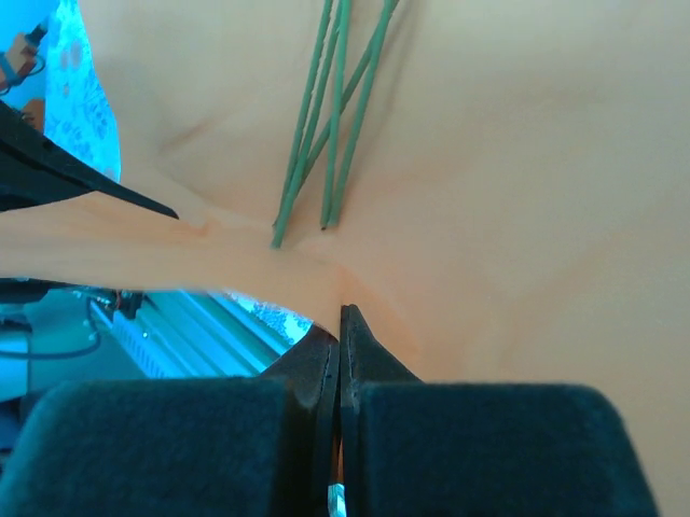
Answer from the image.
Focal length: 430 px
How far does the hand have to reach forward to get level with the stems @ (323, 129)?
Answer:
16.0 cm
how far forward along the gripper's axis is the paper @ (518, 215) relative to the finger tips
Answer:
7.1 cm
Test item: indicate whether the paper @ (518, 215) is located left or right of the gripper.
Answer:
Right
Lateral shift needed to align the end effector with the stems @ (323, 129)?
Answer:
Left 1.4 cm
